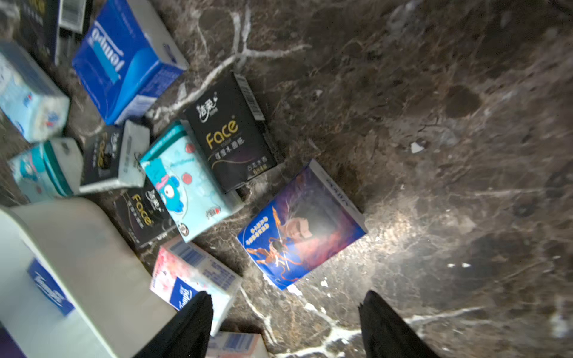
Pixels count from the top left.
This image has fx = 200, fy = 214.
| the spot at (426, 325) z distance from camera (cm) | 14.8 |
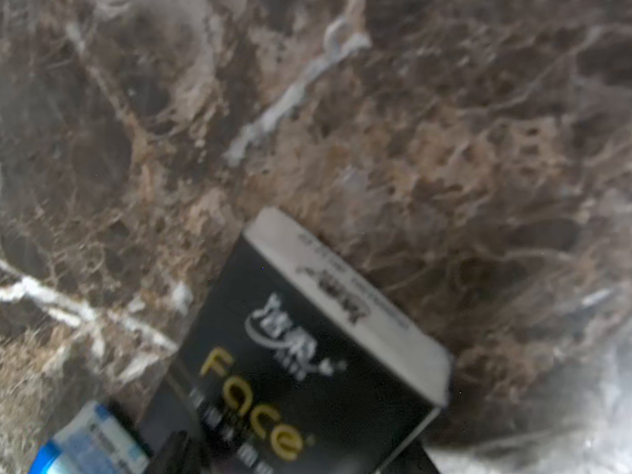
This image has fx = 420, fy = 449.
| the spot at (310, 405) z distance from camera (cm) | 8.3 |
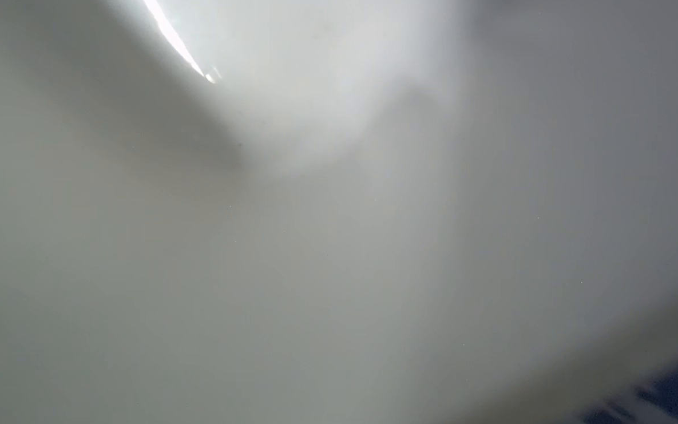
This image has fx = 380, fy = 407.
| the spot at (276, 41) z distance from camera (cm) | 6.1 |
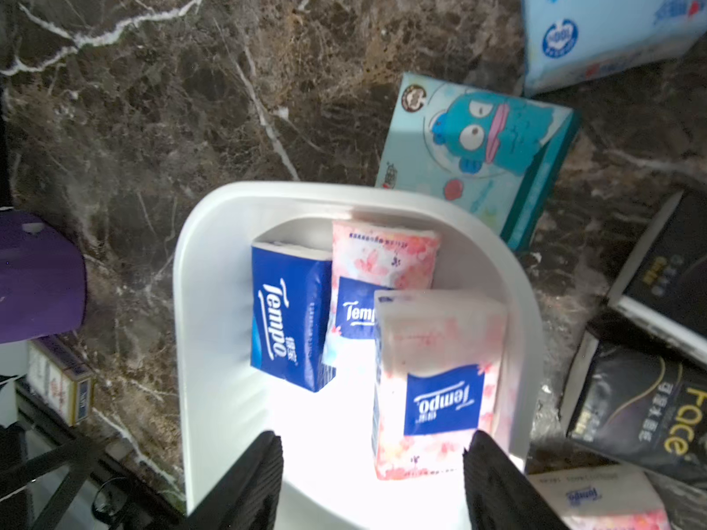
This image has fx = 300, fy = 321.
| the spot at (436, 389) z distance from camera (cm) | 11.2 |
